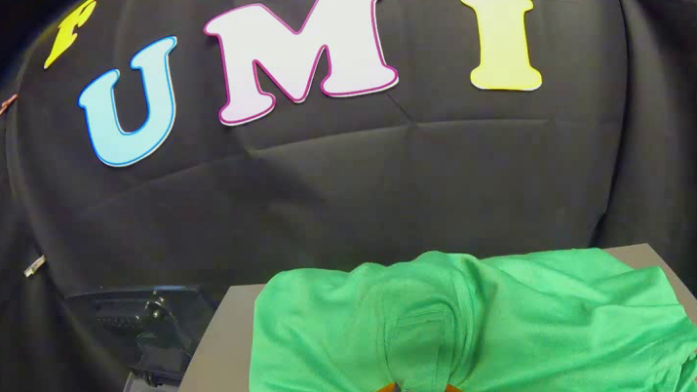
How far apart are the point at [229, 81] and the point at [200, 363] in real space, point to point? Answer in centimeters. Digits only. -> 57.7
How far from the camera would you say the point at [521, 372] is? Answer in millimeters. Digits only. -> 112
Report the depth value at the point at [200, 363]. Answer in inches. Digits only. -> 7.9
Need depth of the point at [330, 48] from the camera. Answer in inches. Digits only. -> 22.0
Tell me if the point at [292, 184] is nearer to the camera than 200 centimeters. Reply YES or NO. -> YES
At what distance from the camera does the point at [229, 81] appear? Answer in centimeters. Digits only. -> 58.4
